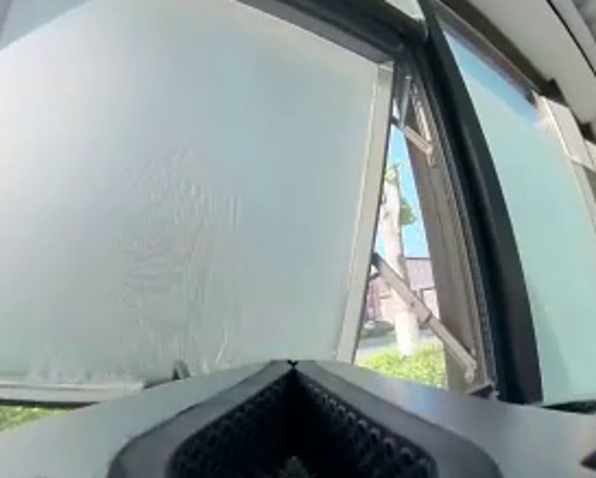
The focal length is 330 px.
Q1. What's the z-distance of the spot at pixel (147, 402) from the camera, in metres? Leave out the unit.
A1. 0.081

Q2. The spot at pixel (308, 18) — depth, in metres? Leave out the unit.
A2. 0.592

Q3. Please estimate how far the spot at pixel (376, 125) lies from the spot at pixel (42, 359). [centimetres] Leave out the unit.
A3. 82.3

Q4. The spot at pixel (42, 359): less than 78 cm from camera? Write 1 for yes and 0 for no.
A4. 1

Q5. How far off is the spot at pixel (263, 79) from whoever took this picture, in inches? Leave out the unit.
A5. 23.6

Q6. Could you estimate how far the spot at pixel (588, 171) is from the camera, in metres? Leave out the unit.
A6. 1.639

